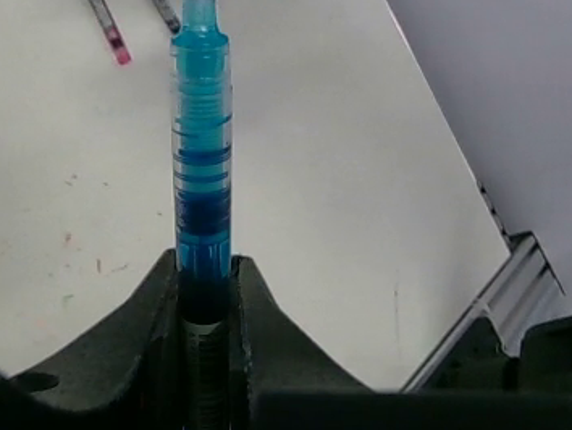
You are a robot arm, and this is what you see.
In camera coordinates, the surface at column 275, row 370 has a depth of 3.3in.
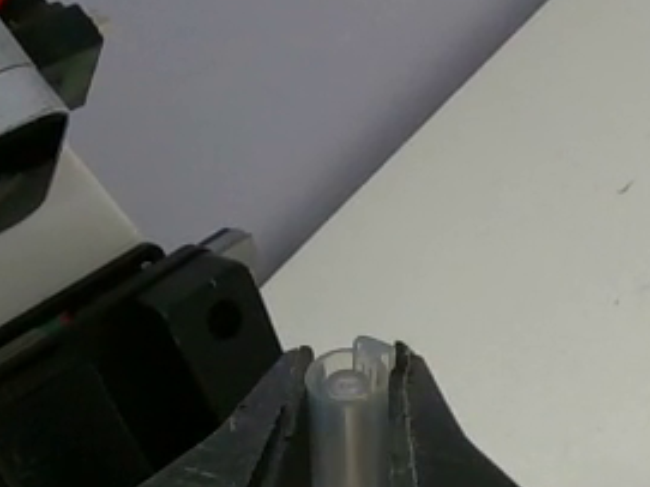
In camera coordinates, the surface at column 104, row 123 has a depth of 29.0in.
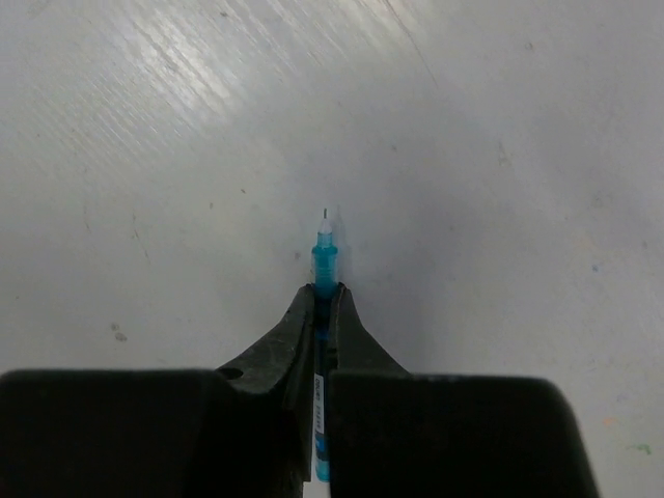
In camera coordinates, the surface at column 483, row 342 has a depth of 6.2in.
